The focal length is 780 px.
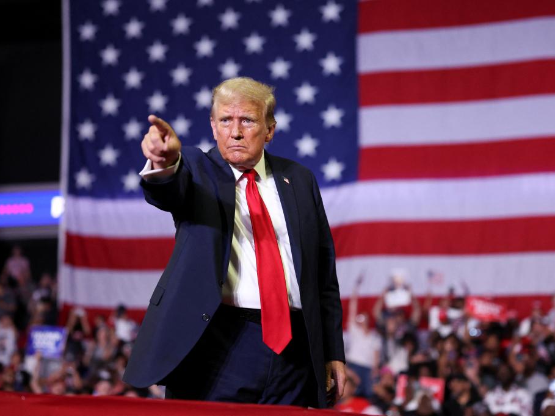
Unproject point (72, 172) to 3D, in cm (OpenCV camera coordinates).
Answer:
(-263, -46, 999)

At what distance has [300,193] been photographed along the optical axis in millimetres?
2146

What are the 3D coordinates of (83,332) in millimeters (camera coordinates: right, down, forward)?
(-2282, 1465, 9182)

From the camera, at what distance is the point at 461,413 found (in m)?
5.68

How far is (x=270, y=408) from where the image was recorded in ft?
4.86

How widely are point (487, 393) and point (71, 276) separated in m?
5.48

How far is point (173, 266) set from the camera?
1.95 m

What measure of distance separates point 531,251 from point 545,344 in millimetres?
1856

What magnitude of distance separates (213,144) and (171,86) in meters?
0.94

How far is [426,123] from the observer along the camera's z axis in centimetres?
919

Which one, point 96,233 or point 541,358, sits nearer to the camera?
point 541,358

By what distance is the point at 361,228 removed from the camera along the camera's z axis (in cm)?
904

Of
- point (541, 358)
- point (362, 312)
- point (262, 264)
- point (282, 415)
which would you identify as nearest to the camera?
point (282, 415)

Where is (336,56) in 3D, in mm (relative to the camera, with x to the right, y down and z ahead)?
(707, -1831, 9451)

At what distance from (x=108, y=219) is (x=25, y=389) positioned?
2.86 meters

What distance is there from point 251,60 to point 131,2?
5.86 feet

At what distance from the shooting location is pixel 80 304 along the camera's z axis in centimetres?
961

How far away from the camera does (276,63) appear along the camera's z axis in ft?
31.6

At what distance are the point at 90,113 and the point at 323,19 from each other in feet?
10.5

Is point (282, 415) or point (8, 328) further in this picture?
point (8, 328)

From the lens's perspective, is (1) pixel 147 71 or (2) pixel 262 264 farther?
(1) pixel 147 71

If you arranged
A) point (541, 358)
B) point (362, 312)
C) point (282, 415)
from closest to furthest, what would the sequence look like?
point (282, 415)
point (541, 358)
point (362, 312)

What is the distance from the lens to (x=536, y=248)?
8721mm
